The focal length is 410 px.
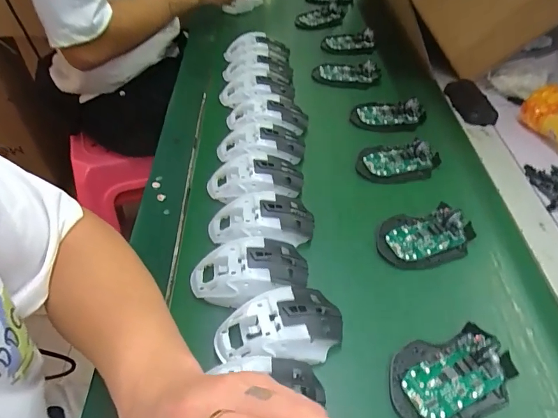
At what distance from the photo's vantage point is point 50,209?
1.102 feet

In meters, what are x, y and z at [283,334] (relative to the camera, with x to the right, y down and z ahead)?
(0.004, 0.108, 0.349)

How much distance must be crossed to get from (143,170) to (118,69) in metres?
0.239

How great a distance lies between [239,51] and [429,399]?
608 mm

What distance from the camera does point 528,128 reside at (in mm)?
618

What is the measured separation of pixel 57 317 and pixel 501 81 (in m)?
0.714

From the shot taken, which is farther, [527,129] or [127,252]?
[527,129]

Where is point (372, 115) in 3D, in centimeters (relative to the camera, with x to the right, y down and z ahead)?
(14.3, -14.5, 62.5)

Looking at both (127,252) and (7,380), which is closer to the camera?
(7,380)

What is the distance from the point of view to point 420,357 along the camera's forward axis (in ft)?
1.215

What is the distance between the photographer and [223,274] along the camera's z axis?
0.400m

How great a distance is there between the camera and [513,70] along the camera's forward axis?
25.79 inches

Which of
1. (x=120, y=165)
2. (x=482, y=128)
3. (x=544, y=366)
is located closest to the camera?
(x=544, y=366)

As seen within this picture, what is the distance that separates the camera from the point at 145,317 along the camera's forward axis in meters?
0.310

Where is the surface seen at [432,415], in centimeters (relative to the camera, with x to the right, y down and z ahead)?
(12.7, 17.0, 33.5)

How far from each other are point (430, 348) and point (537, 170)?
33.0 cm

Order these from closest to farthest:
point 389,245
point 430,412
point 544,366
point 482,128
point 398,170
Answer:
point 430,412, point 544,366, point 389,245, point 398,170, point 482,128

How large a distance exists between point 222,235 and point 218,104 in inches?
11.00

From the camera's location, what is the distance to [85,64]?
614 mm

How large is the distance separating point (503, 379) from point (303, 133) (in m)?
0.378

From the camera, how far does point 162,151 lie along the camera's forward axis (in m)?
0.558

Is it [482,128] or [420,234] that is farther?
[482,128]

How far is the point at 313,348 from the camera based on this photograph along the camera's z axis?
0.355 m
